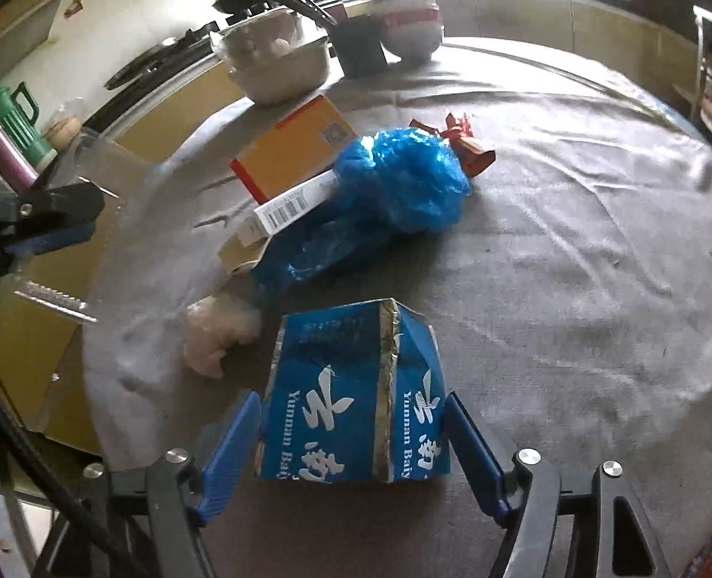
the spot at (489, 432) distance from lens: 8.2 centimeters
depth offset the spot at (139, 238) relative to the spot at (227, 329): 16.1 centimeters
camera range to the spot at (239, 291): 20.5 centimeters
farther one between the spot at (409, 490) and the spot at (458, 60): the spot at (458, 60)
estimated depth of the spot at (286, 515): 11.7 centimeters
